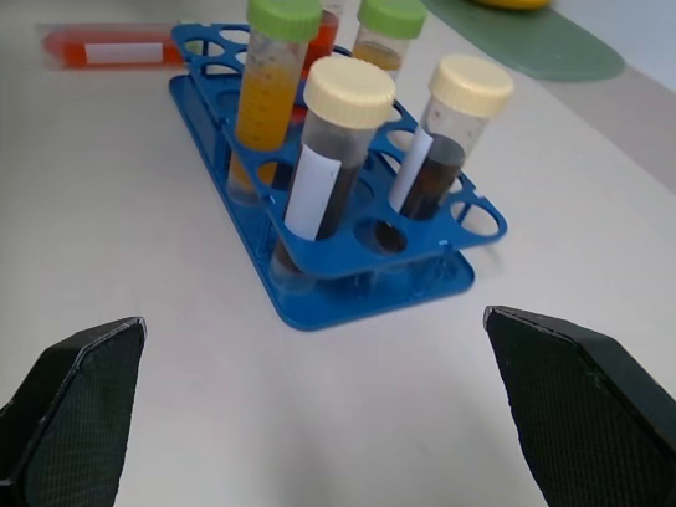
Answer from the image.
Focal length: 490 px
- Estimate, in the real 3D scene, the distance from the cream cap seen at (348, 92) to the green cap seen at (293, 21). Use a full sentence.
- Measured in 3D, the distance from the cream cap seen at (348, 92) to the green cap seen at (293, 21) is 6.6 cm.
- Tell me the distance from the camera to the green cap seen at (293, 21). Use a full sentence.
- In this image, the depth of the green cap seen at (293, 21) is roughly 21.7 cm.
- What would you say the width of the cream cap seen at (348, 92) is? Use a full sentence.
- A grasp on the cream cap seen at (348, 92) requires a jaw opening of about 3.3 cm.
